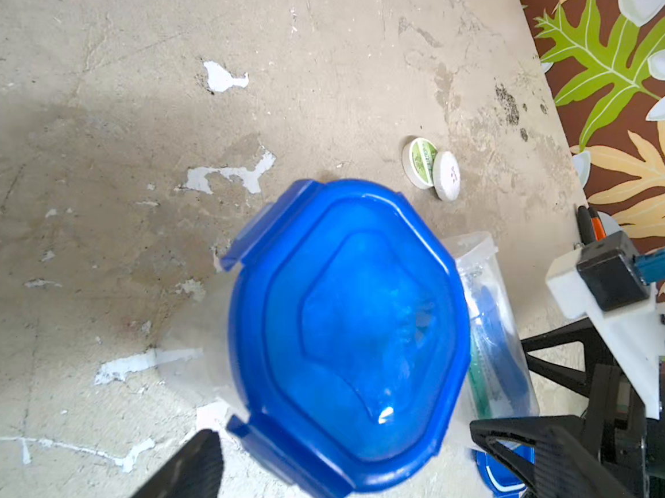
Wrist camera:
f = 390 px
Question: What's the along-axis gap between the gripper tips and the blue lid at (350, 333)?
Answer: Roughly 2.3cm.

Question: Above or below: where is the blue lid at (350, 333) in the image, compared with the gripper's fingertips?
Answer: The blue lid at (350, 333) appears above the gripper's fingertips in the image.

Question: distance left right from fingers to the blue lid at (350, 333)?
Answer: Best guess: 1.0cm left.

